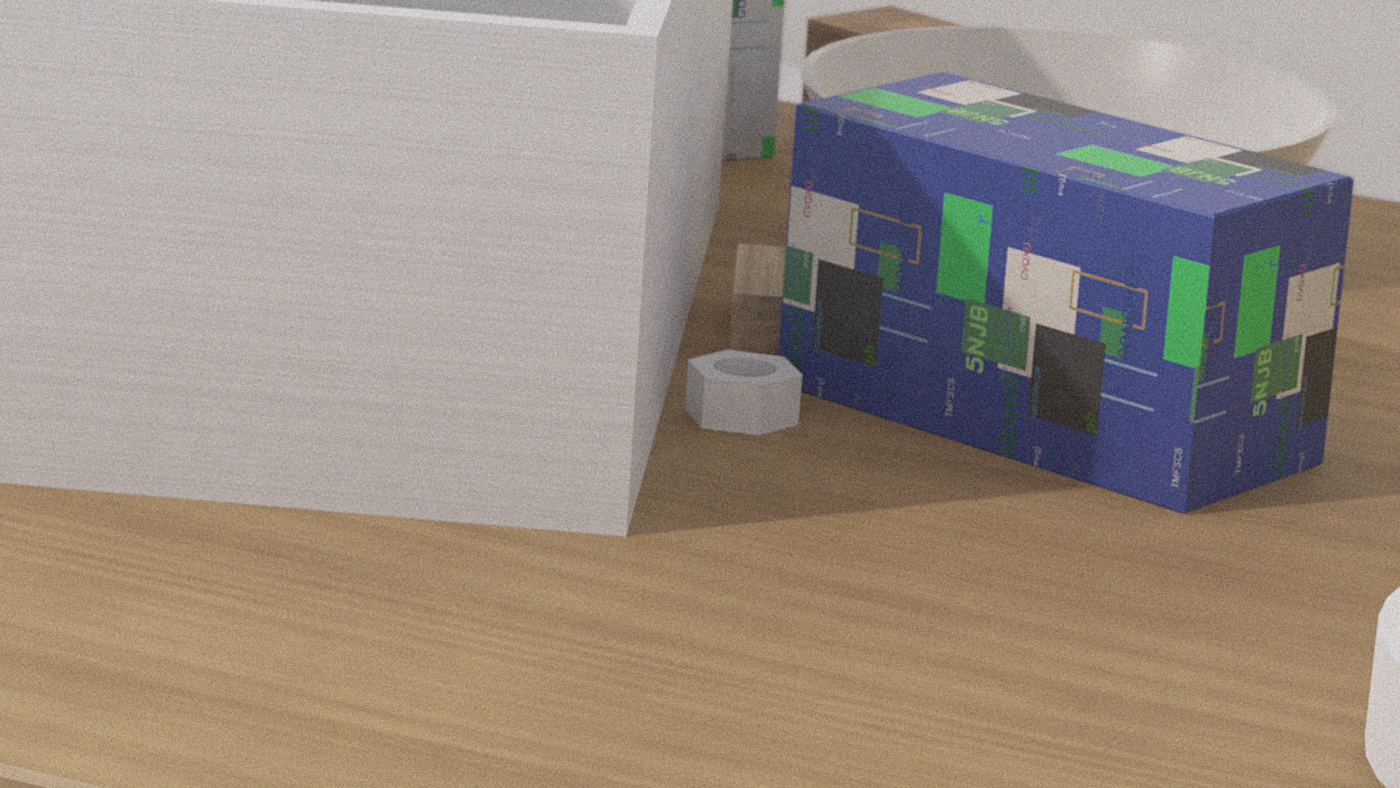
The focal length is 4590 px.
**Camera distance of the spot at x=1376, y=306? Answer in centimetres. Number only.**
130.2

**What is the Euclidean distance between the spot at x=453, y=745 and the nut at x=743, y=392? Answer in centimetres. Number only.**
22.7

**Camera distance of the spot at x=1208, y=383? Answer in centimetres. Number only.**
110.8

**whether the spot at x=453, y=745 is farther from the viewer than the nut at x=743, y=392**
No.

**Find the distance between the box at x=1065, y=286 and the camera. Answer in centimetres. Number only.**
112.5

